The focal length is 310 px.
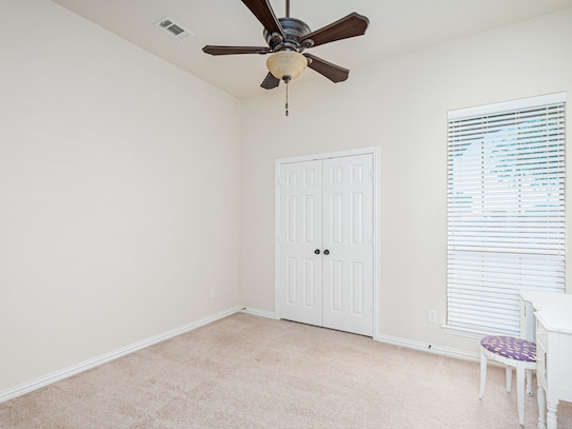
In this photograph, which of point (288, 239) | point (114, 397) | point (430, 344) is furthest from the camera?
point (288, 239)

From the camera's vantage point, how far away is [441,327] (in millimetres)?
2989

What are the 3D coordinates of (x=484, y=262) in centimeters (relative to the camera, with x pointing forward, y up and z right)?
(282, -45, 185)

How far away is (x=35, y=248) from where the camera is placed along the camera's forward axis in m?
2.46

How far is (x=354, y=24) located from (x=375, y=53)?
1.68m

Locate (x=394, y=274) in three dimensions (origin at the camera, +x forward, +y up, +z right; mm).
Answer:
(3265, -648, 1171)

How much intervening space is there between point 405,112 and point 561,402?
2.76 m

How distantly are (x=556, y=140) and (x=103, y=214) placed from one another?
4056mm

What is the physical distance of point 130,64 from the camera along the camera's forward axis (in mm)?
3138

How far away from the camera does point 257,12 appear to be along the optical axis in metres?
1.68

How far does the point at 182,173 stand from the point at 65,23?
1.66 meters

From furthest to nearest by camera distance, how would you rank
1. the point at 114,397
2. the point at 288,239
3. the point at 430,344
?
1. the point at 288,239
2. the point at 430,344
3. the point at 114,397

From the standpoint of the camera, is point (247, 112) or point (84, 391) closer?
point (84, 391)

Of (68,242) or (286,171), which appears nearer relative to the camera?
(68,242)

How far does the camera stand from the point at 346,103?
142 inches

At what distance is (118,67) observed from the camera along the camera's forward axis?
3.04 m

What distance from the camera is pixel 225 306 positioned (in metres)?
4.25

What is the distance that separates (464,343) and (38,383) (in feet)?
12.1

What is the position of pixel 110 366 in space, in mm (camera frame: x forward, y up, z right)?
(2782, -1378, -1595)

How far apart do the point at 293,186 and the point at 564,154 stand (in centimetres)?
268

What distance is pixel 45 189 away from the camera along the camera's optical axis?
2.52 m

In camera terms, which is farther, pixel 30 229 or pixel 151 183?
pixel 151 183

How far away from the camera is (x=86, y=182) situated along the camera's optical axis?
278 cm
